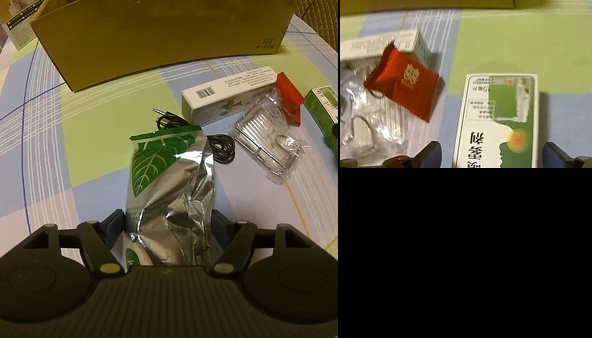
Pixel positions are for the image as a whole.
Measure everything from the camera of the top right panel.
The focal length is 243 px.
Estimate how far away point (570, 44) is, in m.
0.227
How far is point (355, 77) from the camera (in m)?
0.213
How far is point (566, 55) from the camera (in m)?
0.221
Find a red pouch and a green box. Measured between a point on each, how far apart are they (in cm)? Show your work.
Red pouch: at (404, 85), depth ≈ 18.8 cm
Green box: at (499, 140), depth ≈ 12.9 cm
Offset across the image ≈ 8.1 cm
Depth offset = 18.8 − 12.9 = 5.9 cm
Distance = √(offset across the image² + depth offset²) = √(8.1² + 5.9²) = 10.0 cm
